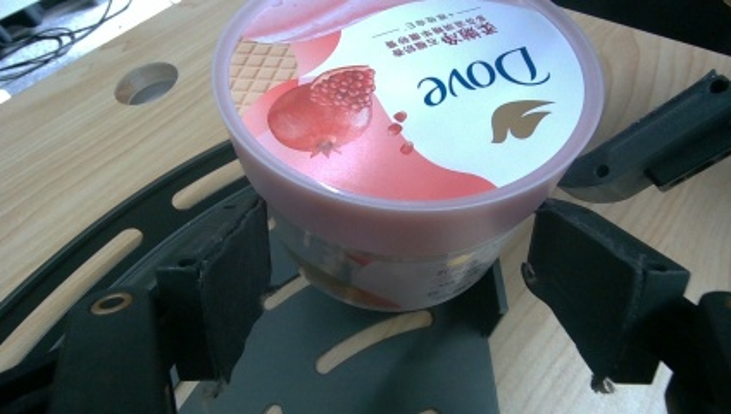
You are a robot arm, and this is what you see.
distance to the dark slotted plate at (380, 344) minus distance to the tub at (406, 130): 9.1 cm
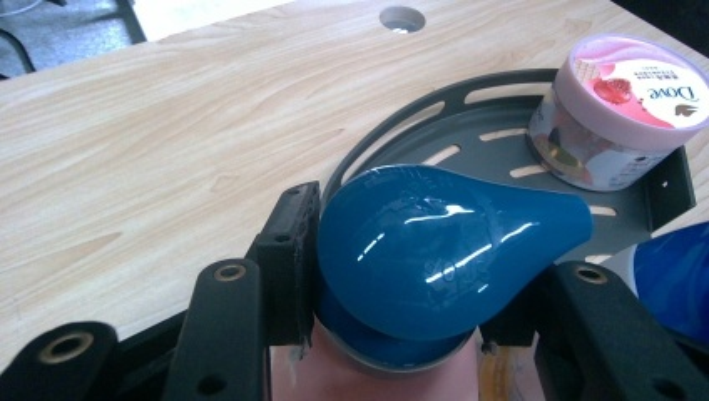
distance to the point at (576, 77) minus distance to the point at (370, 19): -14.8 cm
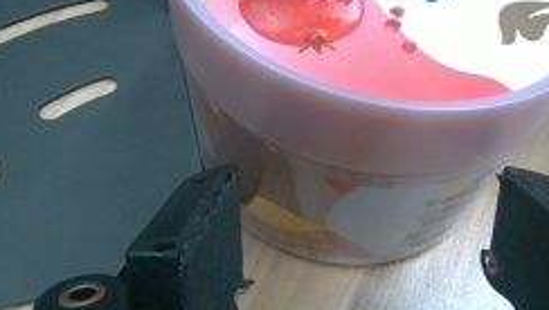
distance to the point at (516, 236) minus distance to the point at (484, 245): -5.2 cm
